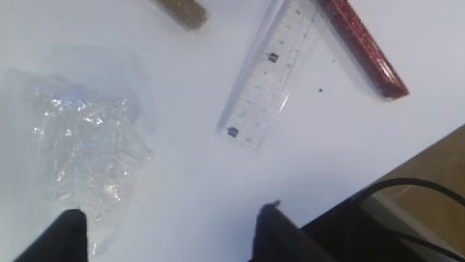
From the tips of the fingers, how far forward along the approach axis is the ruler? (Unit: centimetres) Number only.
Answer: 17.5
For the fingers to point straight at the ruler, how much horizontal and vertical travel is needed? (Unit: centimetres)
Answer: right 6.4 / up 0.5
